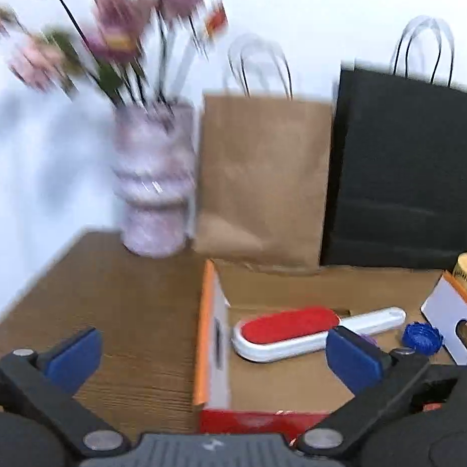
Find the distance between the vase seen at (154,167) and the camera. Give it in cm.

53.3

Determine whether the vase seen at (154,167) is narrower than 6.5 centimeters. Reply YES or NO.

NO

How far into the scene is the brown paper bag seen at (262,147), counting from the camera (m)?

0.566

